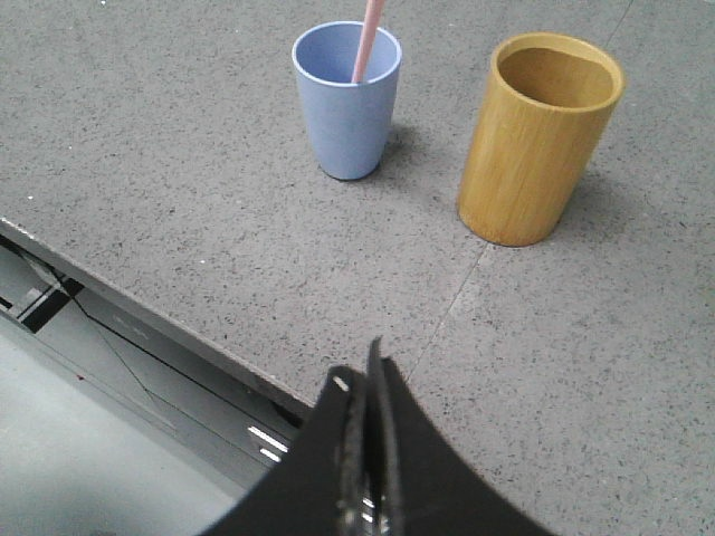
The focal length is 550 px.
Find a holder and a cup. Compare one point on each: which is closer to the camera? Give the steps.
Holder: at (536, 139), depth ≈ 33.7 cm
Cup: at (344, 101), depth ≈ 38.1 cm
Comparison: 33.7 < 38.1
Closer: holder
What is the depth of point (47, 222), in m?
0.438
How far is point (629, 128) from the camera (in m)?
0.505
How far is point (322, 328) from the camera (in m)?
0.382
